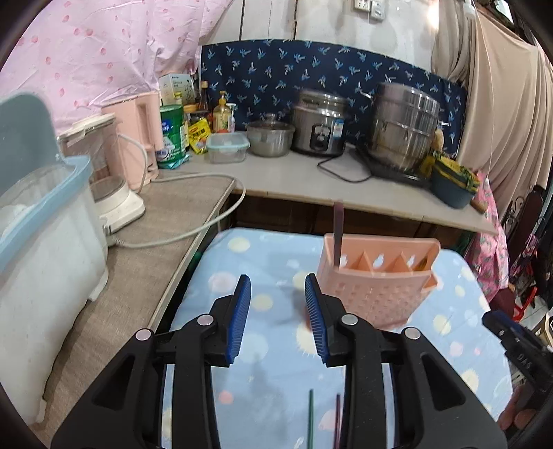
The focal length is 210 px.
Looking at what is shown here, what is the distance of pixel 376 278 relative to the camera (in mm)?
207

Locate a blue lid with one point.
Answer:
[24, 138]

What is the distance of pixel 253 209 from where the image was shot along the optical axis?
2.376ft

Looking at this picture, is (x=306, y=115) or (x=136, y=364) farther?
(x=306, y=115)

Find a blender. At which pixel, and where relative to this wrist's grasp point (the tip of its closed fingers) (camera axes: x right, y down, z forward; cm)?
[104,180], offset (-41.6, -14.0, 24.6)

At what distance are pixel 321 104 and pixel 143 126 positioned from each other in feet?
1.96

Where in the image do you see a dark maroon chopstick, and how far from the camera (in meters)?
(339, 228), 0.180 meters

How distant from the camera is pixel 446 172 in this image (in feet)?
1.93

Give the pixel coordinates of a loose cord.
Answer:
[180, 238]

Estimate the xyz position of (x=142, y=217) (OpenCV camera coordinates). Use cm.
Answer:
(-28.2, -1.4, 37.9)

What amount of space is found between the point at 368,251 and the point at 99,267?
1.216 feet

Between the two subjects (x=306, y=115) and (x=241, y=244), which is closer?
(x=241, y=244)

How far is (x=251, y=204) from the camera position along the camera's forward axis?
0.71 meters

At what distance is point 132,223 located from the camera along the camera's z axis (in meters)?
0.36

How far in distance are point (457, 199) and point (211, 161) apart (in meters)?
0.93

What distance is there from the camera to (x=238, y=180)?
530 millimetres

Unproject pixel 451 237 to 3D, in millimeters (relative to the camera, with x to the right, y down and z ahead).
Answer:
(770, 61, 704)

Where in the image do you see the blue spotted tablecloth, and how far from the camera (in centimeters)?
(263, 263), 40.3 centimeters

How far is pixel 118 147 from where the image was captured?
13.69 inches

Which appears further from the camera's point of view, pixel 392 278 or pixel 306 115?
pixel 306 115

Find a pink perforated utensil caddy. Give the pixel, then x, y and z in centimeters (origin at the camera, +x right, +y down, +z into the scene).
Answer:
[377, 290], at (11.8, 7.9, 22.3)

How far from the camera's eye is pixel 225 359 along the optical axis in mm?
64

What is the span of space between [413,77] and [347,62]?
0.36 m
